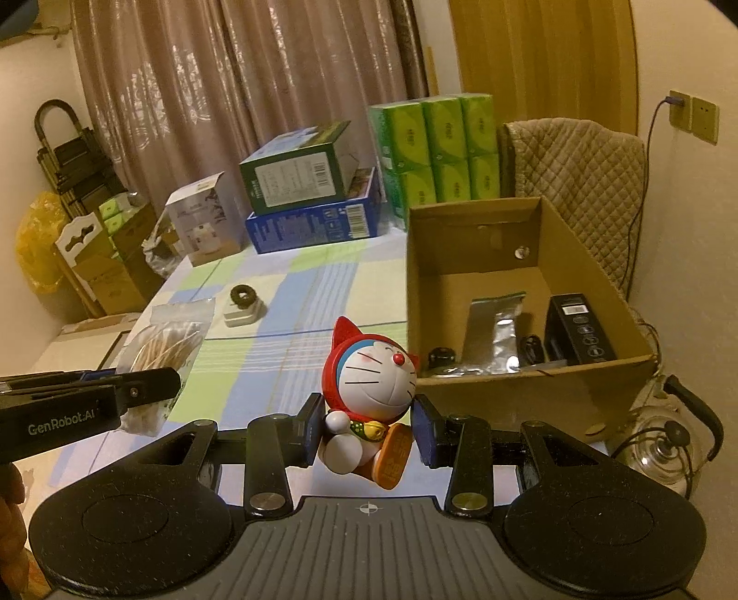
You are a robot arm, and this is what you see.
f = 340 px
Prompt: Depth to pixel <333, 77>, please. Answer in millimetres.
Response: 1289 mm

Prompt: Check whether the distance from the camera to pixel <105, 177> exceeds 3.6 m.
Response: No

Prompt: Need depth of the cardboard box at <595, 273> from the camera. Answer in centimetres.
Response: 31 cm

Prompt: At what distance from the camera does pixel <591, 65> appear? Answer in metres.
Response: 0.53 m

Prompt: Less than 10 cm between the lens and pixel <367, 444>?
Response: No

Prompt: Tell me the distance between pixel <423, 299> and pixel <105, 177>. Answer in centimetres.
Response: 213 cm

